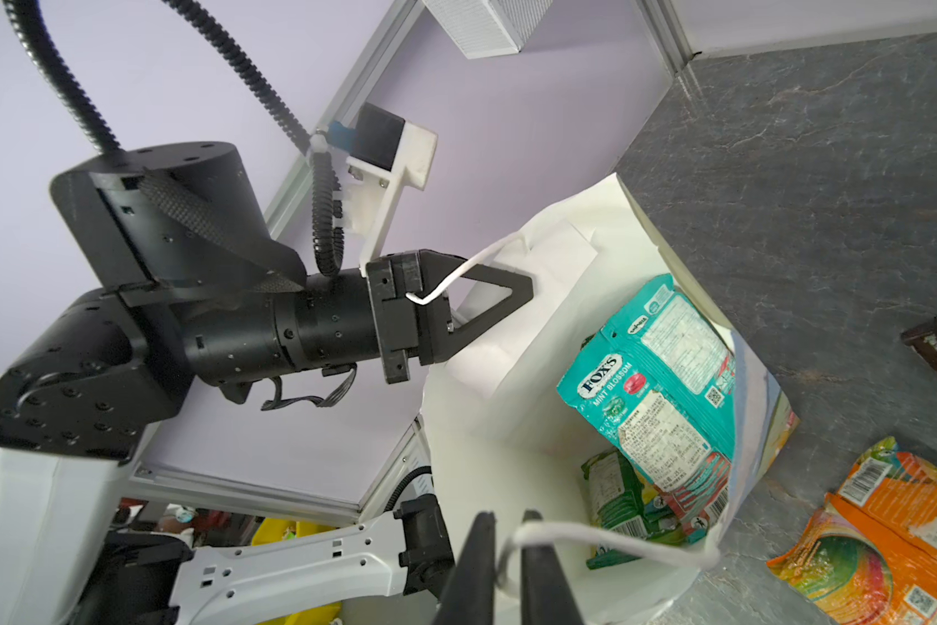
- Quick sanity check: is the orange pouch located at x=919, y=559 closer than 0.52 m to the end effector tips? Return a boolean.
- true
